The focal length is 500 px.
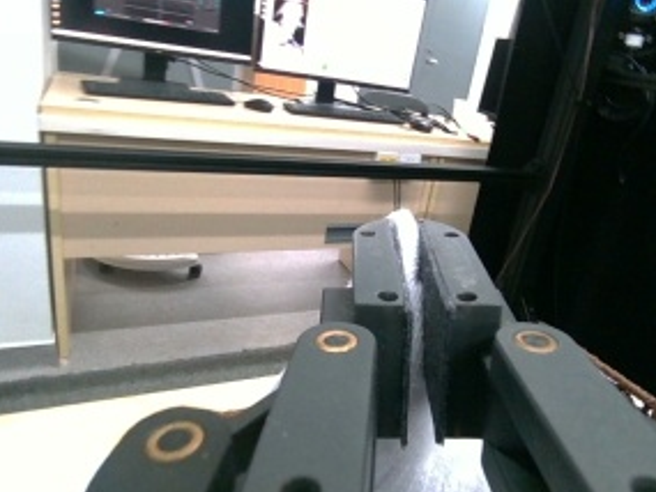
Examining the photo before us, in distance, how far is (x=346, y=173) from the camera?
1.314 metres

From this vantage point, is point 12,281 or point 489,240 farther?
point 489,240

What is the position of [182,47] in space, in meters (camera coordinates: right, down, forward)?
(-0.475, -0.657, 1.652)

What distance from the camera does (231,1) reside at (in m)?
1.651

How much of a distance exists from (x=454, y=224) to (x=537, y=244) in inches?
15.77

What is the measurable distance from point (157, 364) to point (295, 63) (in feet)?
3.750

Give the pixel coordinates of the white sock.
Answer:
(408, 260)

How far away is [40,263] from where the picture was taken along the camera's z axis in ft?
4.510

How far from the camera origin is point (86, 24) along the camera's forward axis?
152.2 cm

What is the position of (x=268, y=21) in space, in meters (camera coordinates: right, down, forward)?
(-0.206, -0.782, 1.730)

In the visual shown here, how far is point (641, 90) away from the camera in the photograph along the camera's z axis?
1.388 meters

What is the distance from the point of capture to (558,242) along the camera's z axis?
1.643 meters

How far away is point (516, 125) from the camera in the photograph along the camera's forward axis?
1.542 m

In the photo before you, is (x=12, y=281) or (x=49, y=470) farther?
(x=12, y=281)

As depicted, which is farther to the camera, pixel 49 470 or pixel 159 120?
pixel 159 120

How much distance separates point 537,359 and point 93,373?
161.2 centimetres

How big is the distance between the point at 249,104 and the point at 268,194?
14.53 inches

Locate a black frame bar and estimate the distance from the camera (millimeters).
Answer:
(150, 157), 1080 millimeters

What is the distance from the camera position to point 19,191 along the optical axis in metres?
1.283
